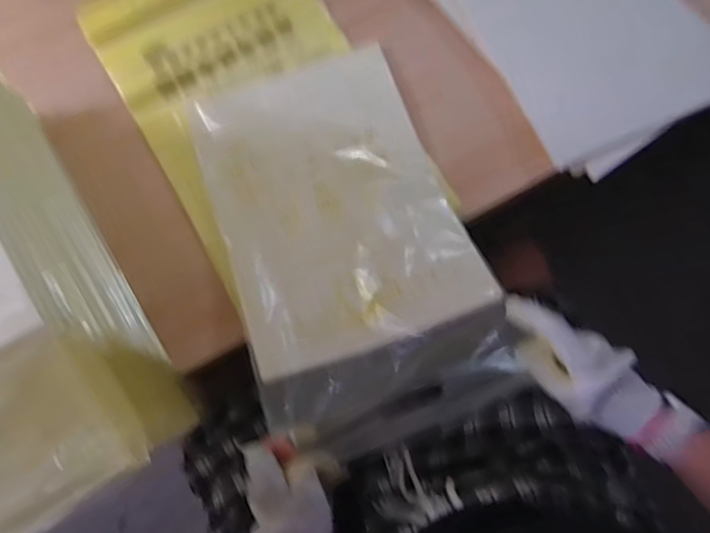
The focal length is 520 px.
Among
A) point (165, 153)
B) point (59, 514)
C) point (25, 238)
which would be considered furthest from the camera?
point (165, 153)

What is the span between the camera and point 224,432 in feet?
2.054

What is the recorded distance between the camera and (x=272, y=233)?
564 millimetres

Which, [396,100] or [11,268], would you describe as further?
[396,100]

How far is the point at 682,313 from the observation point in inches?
64.53

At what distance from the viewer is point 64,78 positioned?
684mm

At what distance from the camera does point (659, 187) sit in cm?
160.3

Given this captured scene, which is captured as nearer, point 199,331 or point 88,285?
point 88,285

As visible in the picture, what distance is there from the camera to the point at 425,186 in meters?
0.610

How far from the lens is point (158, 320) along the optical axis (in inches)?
22.81

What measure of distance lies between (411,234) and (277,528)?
12.33 inches

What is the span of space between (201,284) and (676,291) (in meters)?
1.588

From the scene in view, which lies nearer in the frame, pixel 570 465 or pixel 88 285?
pixel 88 285

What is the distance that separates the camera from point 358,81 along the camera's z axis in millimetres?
650

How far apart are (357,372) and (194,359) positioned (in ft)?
0.634

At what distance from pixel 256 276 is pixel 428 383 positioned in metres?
0.210

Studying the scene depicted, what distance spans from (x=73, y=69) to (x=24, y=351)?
1.739 feet

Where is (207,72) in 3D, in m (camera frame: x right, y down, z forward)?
(-0.191, -0.252, 0.672)

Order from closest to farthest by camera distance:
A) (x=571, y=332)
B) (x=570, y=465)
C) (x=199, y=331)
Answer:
(x=571, y=332) → (x=570, y=465) → (x=199, y=331)

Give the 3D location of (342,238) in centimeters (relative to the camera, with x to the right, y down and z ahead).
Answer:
(-1.3, -3.0, 54.7)

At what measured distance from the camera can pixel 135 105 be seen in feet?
2.170

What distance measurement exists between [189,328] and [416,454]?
11.46 inches

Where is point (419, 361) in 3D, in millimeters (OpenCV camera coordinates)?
(62, 91, 498)
